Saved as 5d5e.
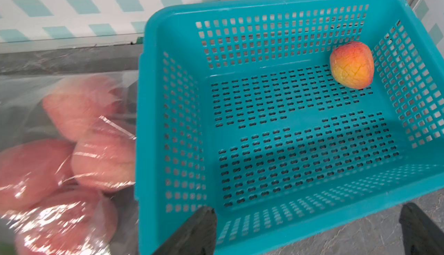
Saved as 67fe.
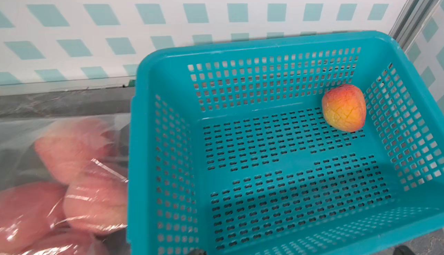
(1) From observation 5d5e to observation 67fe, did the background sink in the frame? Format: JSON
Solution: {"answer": "yes"}
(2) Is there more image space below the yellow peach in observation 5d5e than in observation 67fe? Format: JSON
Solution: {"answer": "yes"}
